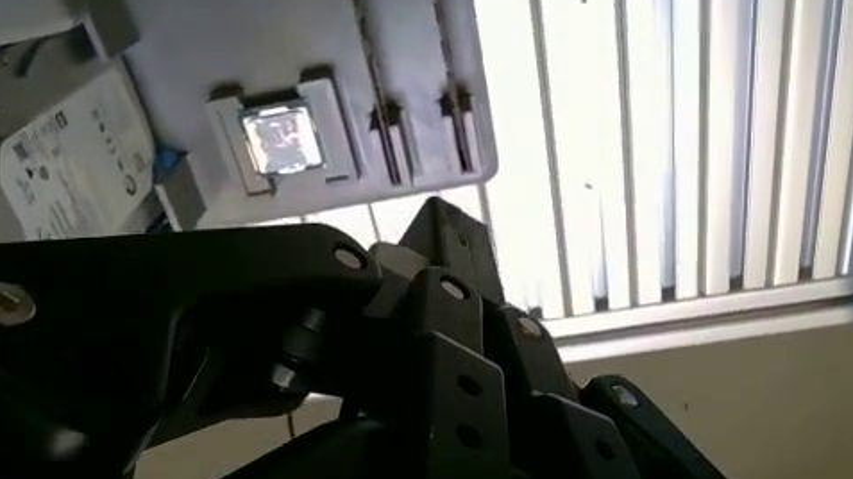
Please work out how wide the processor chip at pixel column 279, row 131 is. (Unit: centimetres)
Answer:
3.6
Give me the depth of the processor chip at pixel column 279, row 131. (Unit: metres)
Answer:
0.351
